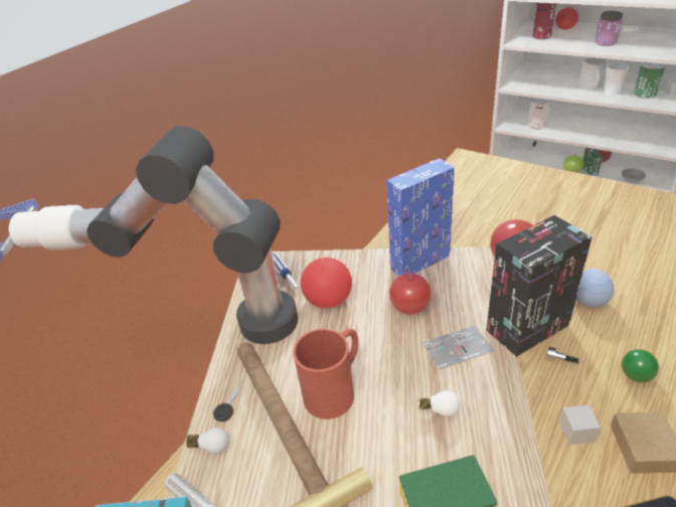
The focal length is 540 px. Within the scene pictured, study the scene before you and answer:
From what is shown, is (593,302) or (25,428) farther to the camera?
(25,428)

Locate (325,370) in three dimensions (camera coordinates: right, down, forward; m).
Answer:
(-0.015, 0.140, 0.642)

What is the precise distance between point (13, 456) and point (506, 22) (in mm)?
2104

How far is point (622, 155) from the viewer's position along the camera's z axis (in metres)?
2.208

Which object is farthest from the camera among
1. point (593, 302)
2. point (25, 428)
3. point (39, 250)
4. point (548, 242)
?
point (39, 250)

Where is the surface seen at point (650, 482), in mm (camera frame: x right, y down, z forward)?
(347, 255, 606)

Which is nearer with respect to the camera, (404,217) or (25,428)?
(404,217)

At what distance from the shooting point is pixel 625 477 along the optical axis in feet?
2.010

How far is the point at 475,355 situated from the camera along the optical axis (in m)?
0.762

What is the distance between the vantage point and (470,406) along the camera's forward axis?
700 mm

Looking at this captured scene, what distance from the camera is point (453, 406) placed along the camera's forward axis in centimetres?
67.3

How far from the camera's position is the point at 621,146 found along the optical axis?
6.406ft

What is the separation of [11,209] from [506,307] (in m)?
0.798

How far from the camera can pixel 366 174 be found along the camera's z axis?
2.611 m

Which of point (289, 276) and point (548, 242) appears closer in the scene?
point (548, 242)

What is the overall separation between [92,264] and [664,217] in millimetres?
2069

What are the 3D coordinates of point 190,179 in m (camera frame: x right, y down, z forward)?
(-0.179, -0.090, 0.654)

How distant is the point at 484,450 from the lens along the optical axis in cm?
65.2

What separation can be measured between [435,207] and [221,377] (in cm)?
41.2

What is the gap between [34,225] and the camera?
82.4cm

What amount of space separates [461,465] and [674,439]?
0.243 meters

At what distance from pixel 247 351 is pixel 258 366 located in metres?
0.033

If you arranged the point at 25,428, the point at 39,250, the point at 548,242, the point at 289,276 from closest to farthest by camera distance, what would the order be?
the point at 548,242, the point at 289,276, the point at 25,428, the point at 39,250
